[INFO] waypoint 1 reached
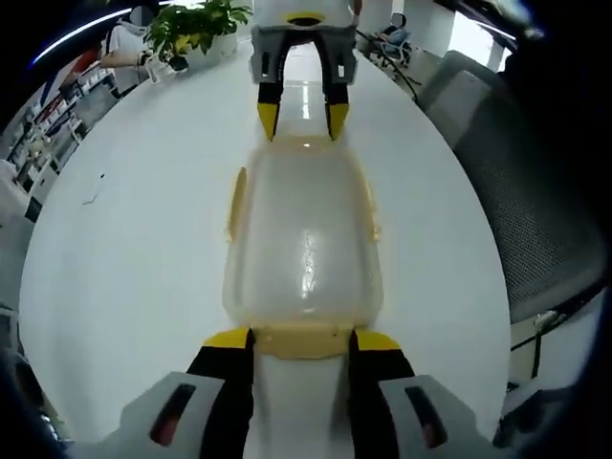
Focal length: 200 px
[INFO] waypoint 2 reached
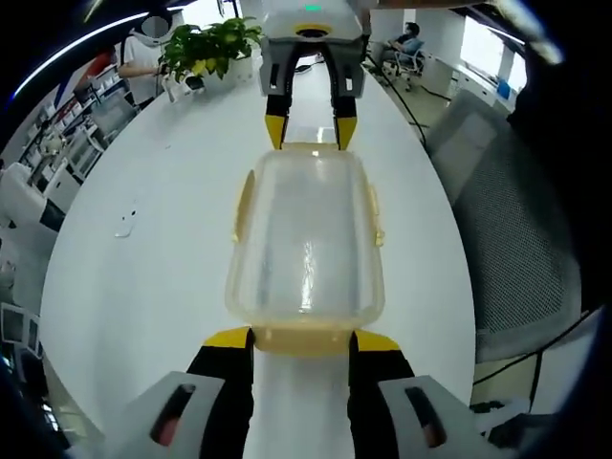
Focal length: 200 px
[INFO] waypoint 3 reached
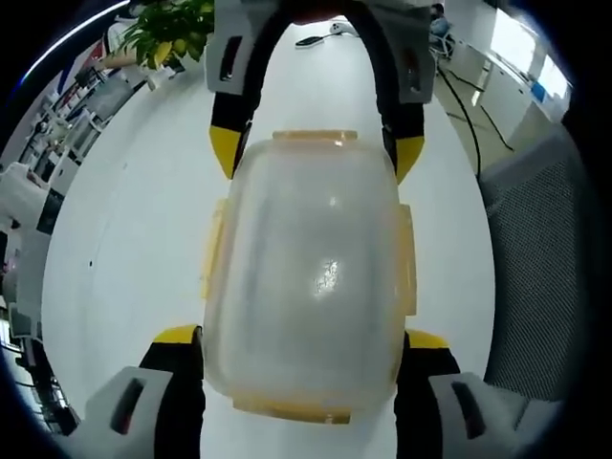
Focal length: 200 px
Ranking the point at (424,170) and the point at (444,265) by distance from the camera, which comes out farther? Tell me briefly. It's the point at (424,170).
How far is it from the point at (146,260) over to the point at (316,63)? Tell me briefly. Looks like 489 millimetres.
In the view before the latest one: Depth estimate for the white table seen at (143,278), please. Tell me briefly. Its depth is about 240 millimetres.
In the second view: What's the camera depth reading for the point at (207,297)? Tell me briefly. I'd say 226 millimetres.
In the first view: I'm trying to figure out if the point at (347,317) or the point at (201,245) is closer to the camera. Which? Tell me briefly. The point at (347,317) is nearer.
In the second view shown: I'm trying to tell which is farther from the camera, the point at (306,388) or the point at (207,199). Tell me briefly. The point at (207,199) sits farther back.
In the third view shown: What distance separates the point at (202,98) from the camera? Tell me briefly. It's 321 millimetres away.
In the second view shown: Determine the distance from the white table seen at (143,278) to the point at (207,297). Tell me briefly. Around 132 millimetres.
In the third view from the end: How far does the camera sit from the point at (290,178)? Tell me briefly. Somewhere near 179 millimetres.
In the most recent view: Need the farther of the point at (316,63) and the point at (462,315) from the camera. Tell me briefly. The point at (316,63).
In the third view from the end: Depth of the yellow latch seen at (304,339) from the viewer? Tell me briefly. About 113 millimetres.
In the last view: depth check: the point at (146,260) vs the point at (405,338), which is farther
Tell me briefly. The point at (146,260), I'd say.
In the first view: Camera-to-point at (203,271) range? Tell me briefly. The camera is 147 millimetres from the point at (203,271).
